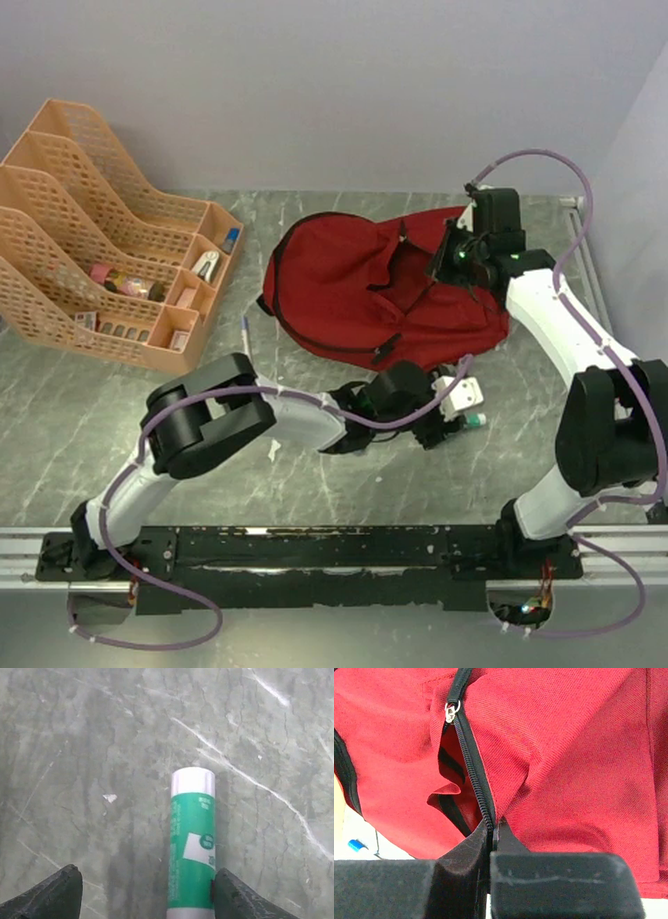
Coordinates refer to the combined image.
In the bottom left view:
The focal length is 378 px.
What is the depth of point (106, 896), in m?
0.168
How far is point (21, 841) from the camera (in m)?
0.181
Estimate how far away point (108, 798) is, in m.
0.182
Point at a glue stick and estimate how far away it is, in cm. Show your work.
Location: (192, 864)
Edges: (169, 867), (215, 867)
Size in the image = 215 - 169 = 46 px
Actual size ≈ 1.8 cm
Distance = focal length × actual size / size in the image = 378 × 1.8 / 46 = 14.8 cm
